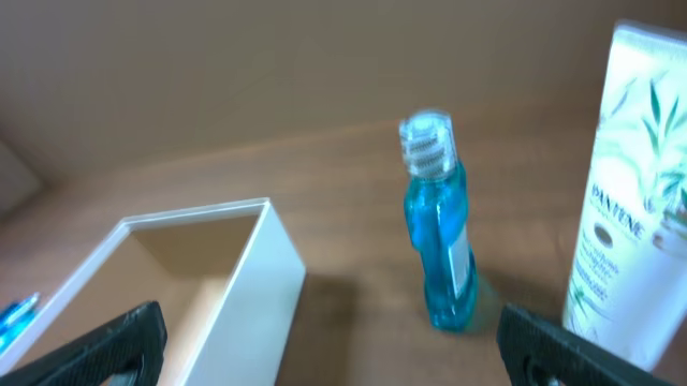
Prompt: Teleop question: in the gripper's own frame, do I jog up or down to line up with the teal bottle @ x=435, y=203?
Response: down

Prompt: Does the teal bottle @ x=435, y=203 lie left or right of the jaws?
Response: right

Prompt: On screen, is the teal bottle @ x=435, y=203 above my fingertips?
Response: yes

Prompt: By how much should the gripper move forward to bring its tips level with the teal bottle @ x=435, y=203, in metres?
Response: 0.118 metres

